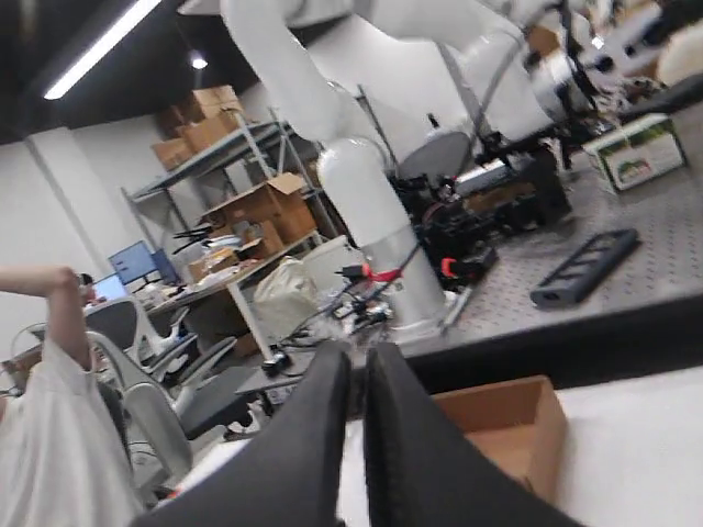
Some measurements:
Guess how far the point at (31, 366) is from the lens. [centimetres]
222 centimetres

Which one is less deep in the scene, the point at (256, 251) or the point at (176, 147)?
the point at (256, 251)

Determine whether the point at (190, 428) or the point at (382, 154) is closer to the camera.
the point at (382, 154)

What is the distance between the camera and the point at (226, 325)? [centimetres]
390 centimetres

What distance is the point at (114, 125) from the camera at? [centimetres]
515 centimetres

